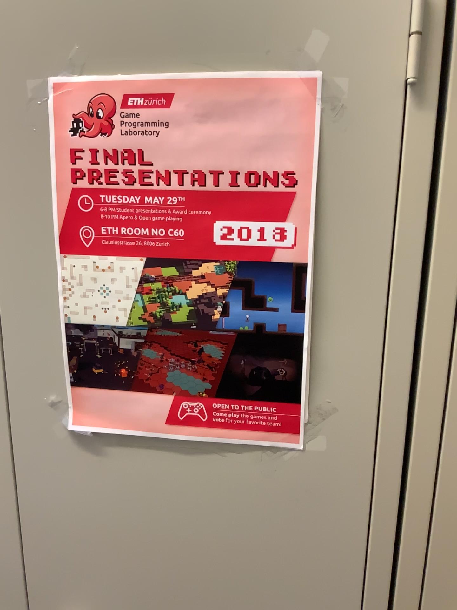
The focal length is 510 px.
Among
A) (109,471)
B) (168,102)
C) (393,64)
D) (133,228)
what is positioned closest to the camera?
(393,64)

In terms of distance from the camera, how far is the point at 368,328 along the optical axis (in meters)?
0.57

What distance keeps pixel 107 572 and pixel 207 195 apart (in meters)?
0.53

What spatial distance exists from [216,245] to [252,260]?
0.14 feet

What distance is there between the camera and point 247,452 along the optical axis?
630mm

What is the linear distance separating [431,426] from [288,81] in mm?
413

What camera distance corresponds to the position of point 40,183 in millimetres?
599

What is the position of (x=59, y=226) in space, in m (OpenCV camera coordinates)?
(-0.20, -0.08, 0.60)

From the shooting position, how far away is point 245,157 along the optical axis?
55 cm

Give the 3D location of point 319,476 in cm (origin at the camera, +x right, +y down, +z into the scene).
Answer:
(11, 22, 62)

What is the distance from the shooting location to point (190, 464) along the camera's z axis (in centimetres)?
64

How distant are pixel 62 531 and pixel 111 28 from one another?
0.64m

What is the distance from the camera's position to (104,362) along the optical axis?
2.06 feet

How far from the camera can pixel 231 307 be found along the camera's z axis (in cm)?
58

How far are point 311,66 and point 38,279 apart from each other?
1.30 feet

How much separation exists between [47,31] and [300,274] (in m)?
0.38

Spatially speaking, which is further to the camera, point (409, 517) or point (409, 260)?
point (409, 517)

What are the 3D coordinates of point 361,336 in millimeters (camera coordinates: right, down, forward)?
(151, 42, 574)

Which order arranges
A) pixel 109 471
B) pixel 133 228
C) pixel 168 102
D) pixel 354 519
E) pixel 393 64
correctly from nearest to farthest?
pixel 393 64
pixel 168 102
pixel 133 228
pixel 354 519
pixel 109 471

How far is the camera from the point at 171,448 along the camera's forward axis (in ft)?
2.11

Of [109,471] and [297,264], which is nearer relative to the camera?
[297,264]

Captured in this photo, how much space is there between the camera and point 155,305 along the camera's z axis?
1.95ft

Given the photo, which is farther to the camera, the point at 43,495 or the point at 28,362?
the point at 43,495
